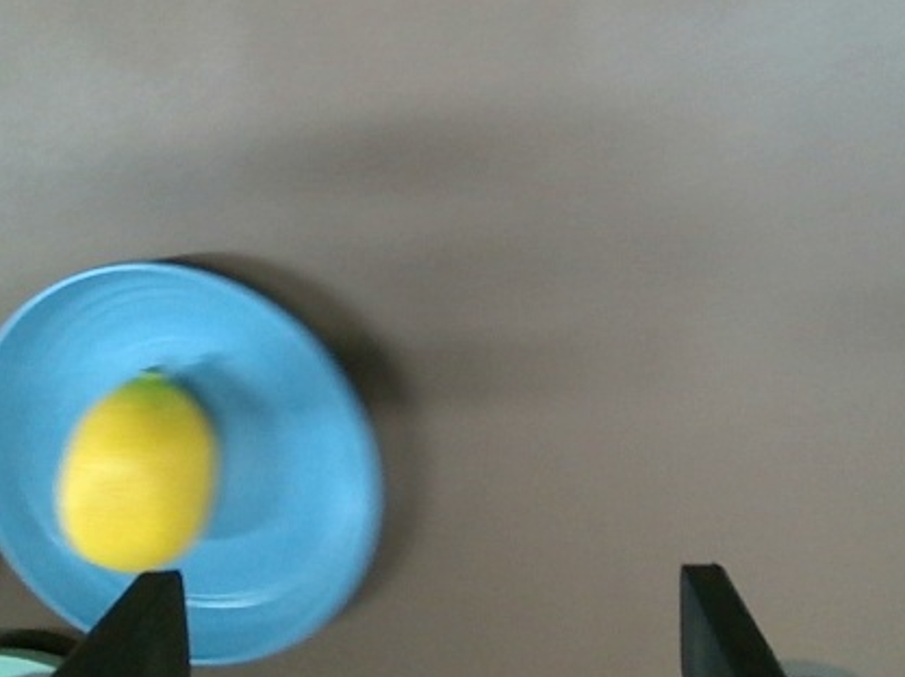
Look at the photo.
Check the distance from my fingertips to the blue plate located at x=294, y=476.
Approx. 24.8 cm.
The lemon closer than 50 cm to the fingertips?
Yes.
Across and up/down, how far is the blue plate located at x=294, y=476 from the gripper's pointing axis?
8.0 cm to the left / 6.3 cm down.
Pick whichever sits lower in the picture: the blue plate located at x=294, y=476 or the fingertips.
The fingertips.
